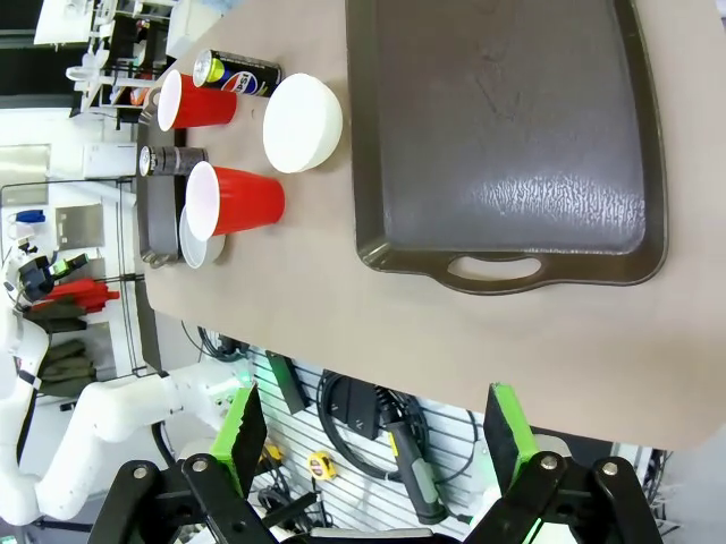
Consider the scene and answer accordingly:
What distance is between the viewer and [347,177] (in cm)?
44.9

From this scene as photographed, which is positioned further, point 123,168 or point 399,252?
point 123,168

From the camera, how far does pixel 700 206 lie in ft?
0.715

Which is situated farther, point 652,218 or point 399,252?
point 399,252

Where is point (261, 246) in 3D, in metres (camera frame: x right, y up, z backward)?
(-0.155, 0.050, -0.583)

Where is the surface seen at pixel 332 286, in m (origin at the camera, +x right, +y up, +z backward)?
(-0.042, -0.006, -0.488)

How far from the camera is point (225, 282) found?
2.226ft

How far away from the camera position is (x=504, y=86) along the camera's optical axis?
0.306 metres

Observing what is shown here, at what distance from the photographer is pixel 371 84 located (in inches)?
15.66

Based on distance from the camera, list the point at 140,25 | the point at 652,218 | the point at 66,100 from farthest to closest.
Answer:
the point at 66,100, the point at 140,25, the point at 652,218

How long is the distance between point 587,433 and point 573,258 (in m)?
0.148

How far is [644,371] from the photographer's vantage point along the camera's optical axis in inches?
10.23

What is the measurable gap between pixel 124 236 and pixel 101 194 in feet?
1.648

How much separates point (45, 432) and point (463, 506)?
455.2 centimetres

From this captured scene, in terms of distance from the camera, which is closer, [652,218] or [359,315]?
[652,218]

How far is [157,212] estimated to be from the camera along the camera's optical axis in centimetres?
84.6

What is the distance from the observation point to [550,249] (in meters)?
0.304

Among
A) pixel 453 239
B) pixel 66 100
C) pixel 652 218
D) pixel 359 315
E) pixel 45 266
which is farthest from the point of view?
pixel 66 100

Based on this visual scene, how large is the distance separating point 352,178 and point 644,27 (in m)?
0.305

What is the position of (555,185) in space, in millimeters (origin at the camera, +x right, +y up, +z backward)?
(145, 75, -293)

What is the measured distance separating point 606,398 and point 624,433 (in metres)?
0.035

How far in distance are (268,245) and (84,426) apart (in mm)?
587

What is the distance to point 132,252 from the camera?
3.786m
